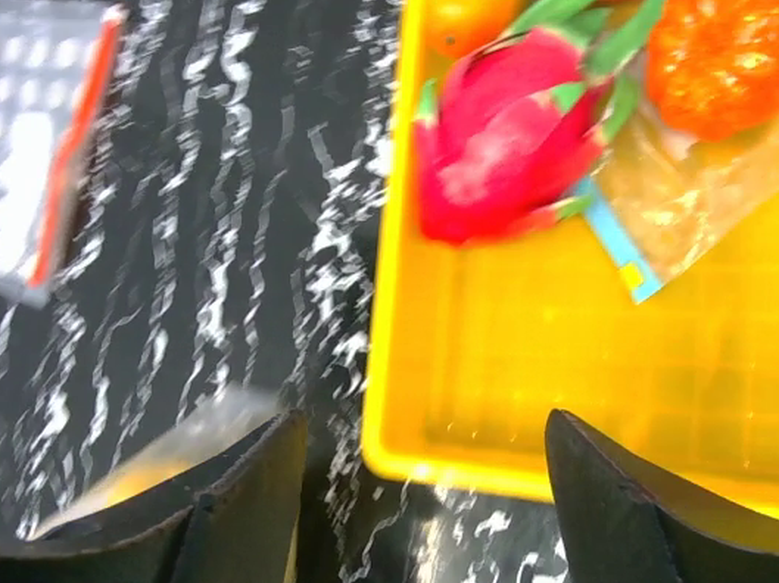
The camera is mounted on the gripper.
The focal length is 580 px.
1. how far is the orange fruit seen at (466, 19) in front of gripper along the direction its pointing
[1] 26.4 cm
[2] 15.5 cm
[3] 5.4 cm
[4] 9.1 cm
1
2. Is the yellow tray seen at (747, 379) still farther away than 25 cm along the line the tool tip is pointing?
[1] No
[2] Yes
1
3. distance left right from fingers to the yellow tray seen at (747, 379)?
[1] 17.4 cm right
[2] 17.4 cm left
1
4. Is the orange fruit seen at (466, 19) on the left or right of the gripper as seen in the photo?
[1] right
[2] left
1
